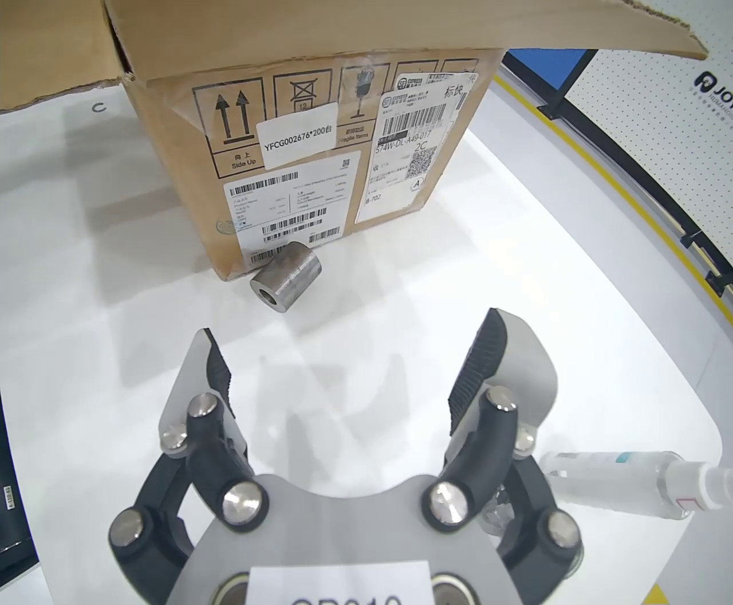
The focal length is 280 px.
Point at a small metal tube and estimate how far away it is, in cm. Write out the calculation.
Location: (285, 277)
Opposite edges: (263, 301), (312, 250)
Size in pixels = √((312 - 263)² + (301 - 250)²) = 71 px
True size ≈ 5.7 cm
Depth = focal length · true size / size in pixels = 280 · 5.7 / 71 = 22.5 cm
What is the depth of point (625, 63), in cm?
141.3
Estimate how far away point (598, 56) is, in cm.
150.3
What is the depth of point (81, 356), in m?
0.20
